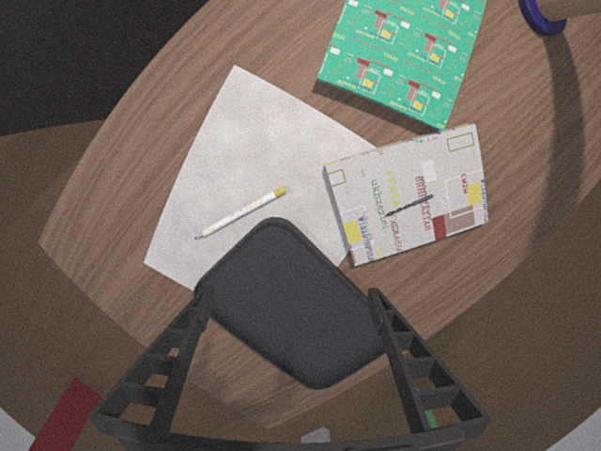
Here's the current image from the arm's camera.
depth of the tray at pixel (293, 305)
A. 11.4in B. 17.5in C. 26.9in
B
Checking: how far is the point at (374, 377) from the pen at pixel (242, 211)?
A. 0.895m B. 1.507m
B
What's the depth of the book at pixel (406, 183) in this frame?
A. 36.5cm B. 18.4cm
A
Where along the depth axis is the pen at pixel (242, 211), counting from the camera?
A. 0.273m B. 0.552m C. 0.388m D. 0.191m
C
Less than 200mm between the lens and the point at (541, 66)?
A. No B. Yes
A
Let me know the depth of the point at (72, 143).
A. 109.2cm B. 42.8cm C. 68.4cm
A
